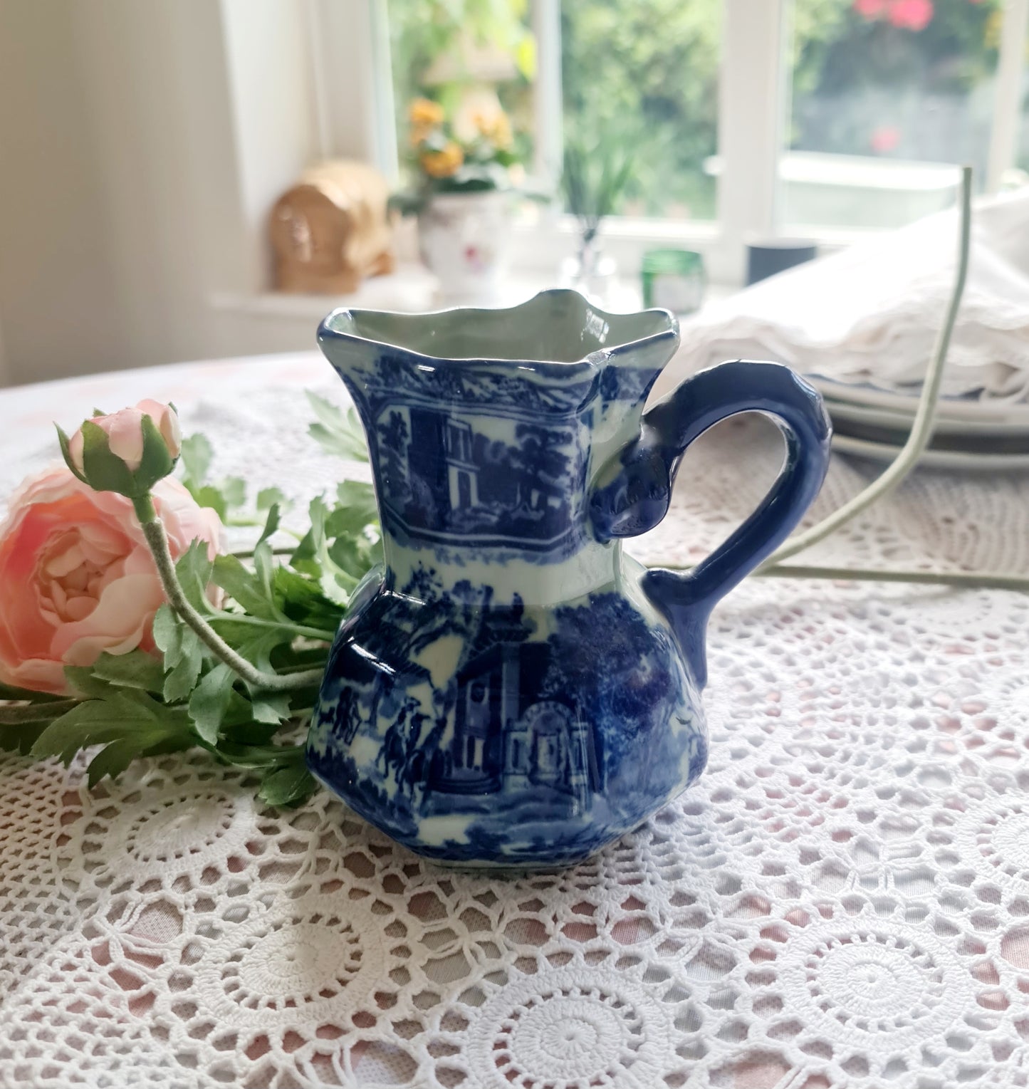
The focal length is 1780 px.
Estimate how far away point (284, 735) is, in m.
0.92
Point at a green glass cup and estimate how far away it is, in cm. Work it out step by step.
Pixel: (674, 280)
Endpoints: (646, 253), (700, 304)
Apparent size = sqrt((700 - 646)**2 + (304 - 253)**2) = 74 px
Physical size ~ 8.1 cm
Depth = focal length * physical size / apparent size = 1780 * 8.1 / 74 = 194.8 cm
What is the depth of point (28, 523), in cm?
88.0
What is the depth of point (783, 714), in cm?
95.6
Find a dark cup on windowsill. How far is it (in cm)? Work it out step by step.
Pixel: (777, 256)
Endpoints: (747, 265), (816, 245)
Apparent size = sqrt((816 - 747)**2 + (265 - 245)**2) = 72 px
Physical size ~ 7.4 cm
Depth = focal length * physical size / apparent size = 1780 * 7.4 / 72 = 182.9 cm
